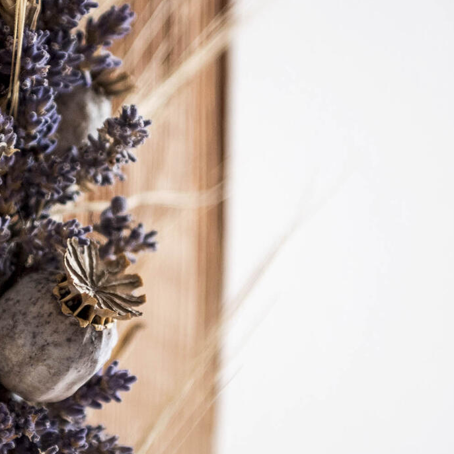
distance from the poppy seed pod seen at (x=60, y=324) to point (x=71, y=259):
2 centimeters.
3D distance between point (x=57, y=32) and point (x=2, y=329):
9 centimeters.
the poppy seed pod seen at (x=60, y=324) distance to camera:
26 centimeters.
